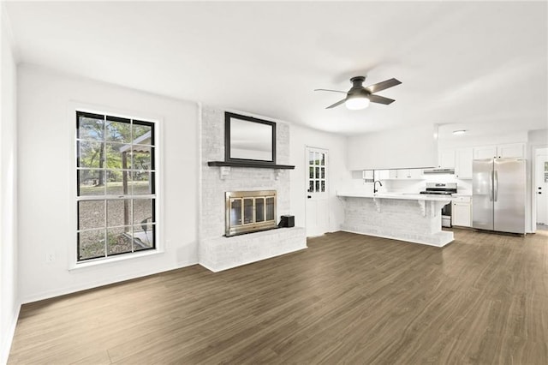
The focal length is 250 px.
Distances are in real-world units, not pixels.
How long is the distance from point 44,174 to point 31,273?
110 centimetres

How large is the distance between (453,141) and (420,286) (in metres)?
5.62

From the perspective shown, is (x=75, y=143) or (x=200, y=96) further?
(x=200, y=96)

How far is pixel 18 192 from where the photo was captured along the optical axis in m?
2.67

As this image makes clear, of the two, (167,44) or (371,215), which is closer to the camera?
(167,44)

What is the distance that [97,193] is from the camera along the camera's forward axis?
3.27 meters

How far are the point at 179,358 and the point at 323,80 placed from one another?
3159 millimetres

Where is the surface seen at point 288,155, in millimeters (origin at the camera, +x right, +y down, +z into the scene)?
(297, -568, 5305)

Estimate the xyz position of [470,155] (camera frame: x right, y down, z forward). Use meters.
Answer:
(5.42, -0.74, 6.95)

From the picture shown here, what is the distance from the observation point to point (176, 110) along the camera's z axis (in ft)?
12.6

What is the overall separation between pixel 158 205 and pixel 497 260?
545 cm

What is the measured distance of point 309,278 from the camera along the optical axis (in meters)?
3.44

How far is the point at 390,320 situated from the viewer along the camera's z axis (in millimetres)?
2391

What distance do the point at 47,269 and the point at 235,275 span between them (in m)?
2.17

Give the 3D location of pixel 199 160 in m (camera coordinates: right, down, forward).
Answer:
(-1.21, -0.35, 4.06)

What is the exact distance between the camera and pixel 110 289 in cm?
309

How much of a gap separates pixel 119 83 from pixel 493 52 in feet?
13.7

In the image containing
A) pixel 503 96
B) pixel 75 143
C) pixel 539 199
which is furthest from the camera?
pixel 539 199

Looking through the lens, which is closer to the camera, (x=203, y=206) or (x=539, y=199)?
(x=203, y=206)

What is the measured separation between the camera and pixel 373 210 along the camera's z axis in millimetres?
6234

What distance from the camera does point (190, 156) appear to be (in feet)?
13.1

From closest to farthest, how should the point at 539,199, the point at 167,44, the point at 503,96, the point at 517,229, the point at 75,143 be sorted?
1. the point at 167,44
2. the point at 75,143
3. the point at 503,96
4. the point at 517,229
5. the point at 539,199

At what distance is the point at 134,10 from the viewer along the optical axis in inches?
74.4
